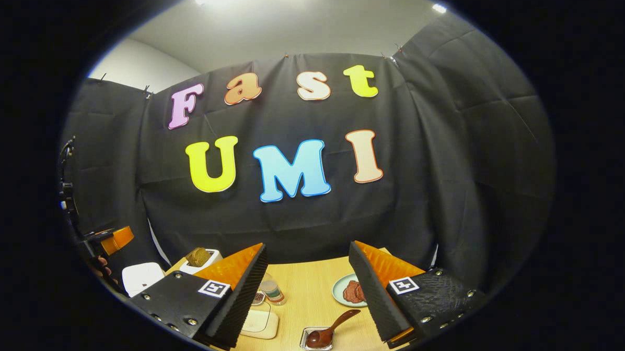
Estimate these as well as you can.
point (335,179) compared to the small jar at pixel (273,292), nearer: the small jar at pixel (273,292)
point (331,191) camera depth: 81 centimeters
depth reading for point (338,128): 83 centimeters
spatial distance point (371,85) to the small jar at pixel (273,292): 125 centimeters
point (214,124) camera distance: 80 centimeters
